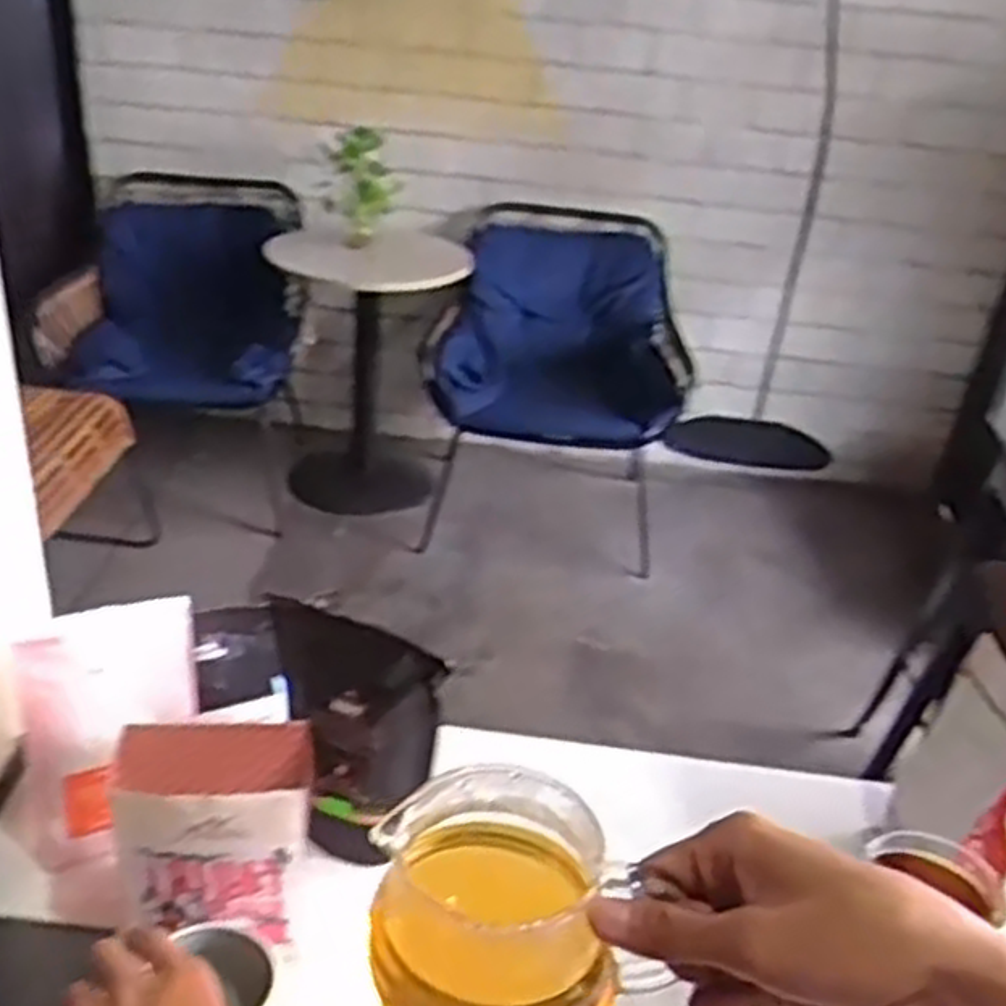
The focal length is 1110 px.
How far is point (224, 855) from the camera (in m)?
0.659
